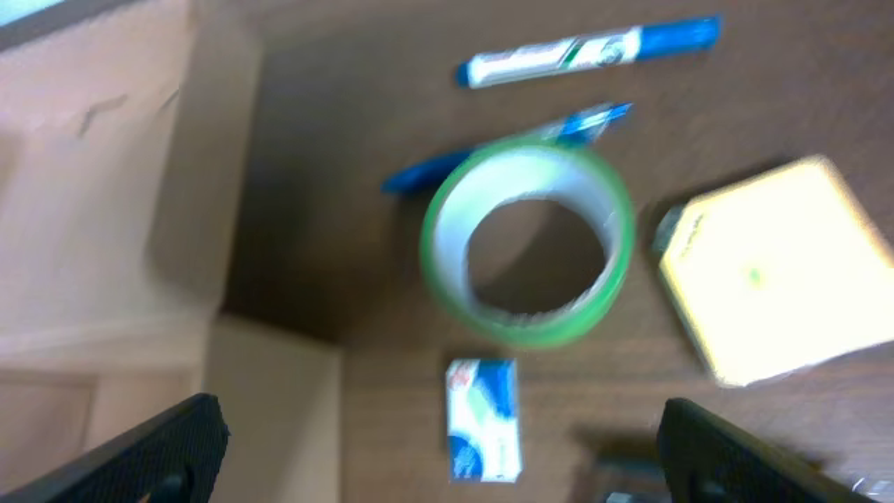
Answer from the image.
What's the range from the camera to the yellow notepad (centimetres)? Return JSON.
=> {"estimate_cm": 19.4}
As the gripper's camera sees it, which way, up or down, to aim at the blue marker at pixel (640, 42)? Return JSON.
=> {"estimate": "up"}
Does the direction the gripper faces take it within 2 centimetres of the tape roll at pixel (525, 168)? Return JSON.
=> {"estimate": false}
Along the gripper's forward direction, how far do the fingertips have left to the blue marker at pixel (640, 42) (centimetres)? Return JSON.
=> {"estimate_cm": 19.8}
Which side would I find the blue marker at pixel (640, 42) on relative to my fingers, left or right? Return JSON.
=> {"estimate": "right"}
Quick one: lateral offset from the jaws to the yellow notepad (centimetres)? Return JSON. Use signs: + is right.
=> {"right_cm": 14.4}
